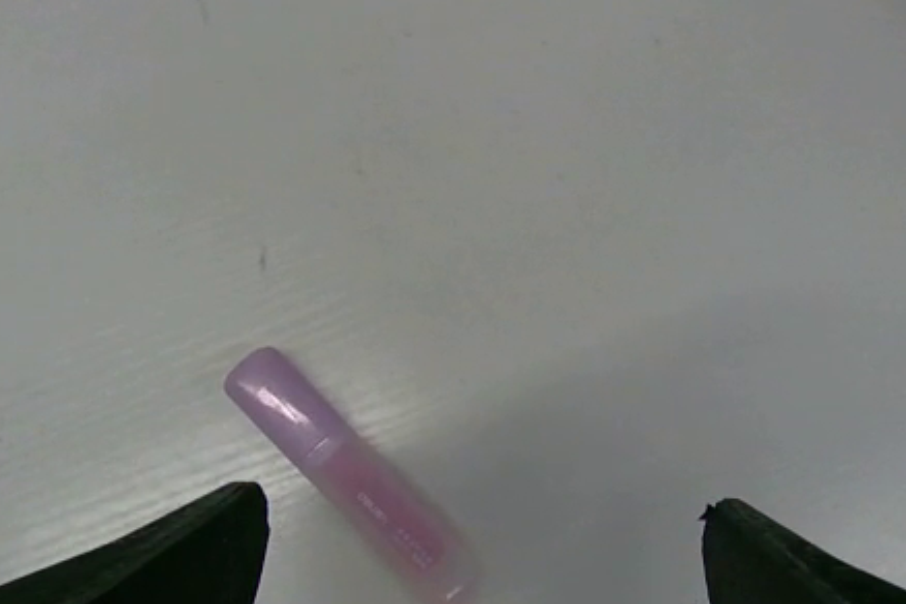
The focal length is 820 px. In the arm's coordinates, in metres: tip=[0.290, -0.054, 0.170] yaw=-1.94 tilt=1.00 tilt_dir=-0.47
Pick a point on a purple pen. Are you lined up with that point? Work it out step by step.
Purple pen: pixel (391, 514)
Where the gripper would land if it went straight down: (431, 508)
Offset right in the image: about -0.015 m
Offset up in the image: about -0.003 m
Image right, in the arm's axes = (cos(yaw), sin(yaw)) = (cos(-1.94), sin(-1.94)) = (-0.361, -0.933)
Image up, in the arm's axes = (-sin(yaw), cos(yaw)) = (0.933, -0.361)
Move = offset right * image right + offset up * image up = -0.015 * (-0.361, -0.933) + (-0.003) * (0.933, -0.361) = (0.003, 0.015) m
Target = tip + move = (0.290, -0.054) + (0.003, 0.015) = (0.293, -0.039) m
Length of the move = sqrt(0.003^2 + 0.015^2) = 0.015 m
Lined up (within 0.02 m)? 0.015 < 0.02, so yes
